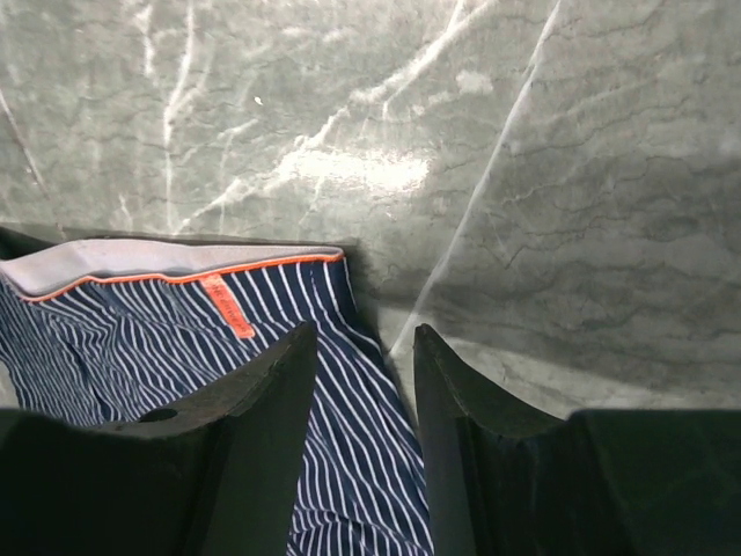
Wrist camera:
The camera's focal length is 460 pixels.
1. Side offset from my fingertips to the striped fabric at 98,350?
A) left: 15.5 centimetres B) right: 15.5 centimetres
A) left: 15.5 centimetres
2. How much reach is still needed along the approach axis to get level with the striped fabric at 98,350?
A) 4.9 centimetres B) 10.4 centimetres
A) 4.9 centimetres
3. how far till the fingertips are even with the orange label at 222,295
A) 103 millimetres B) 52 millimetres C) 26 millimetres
C) 26 millimetres
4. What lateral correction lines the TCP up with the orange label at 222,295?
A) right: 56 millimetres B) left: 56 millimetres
B) left: 56 millimetres
